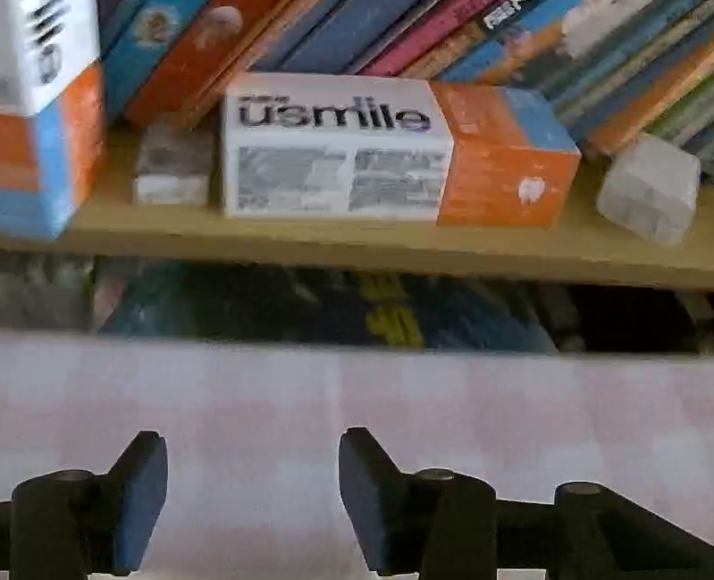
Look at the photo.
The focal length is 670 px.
[INFO] camera-to-spot at pixel (651, 278) distance: 29.1 cm
[INFO] viewer distance to the spot at pixel (246, 187): 25.1 cm
[INFO] farther target (the spot at pixel (557, 85), the spot at pixel (425, 3)): the spot at pixel (557, 85)
[INFO] more remote of the spot at pixel (208, 391) and the spot at pixel (9, 268): the spot at pixel (9, 268)
